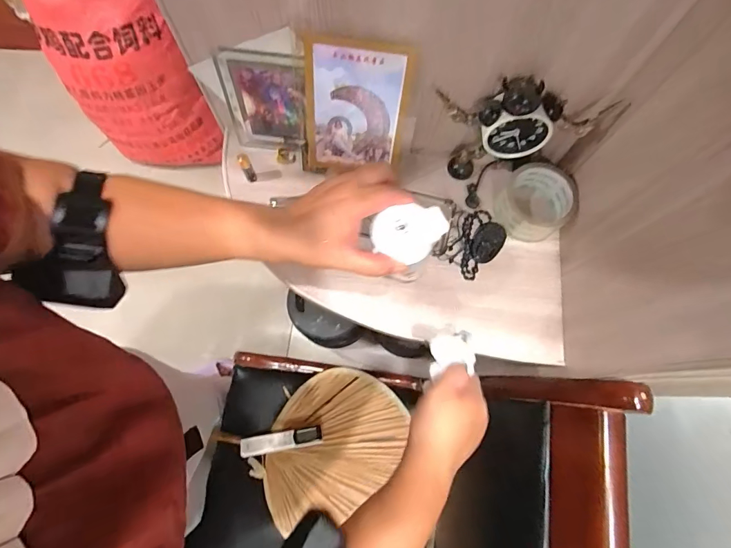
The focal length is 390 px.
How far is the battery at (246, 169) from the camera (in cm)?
49.8
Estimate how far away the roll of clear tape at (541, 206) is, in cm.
50.3
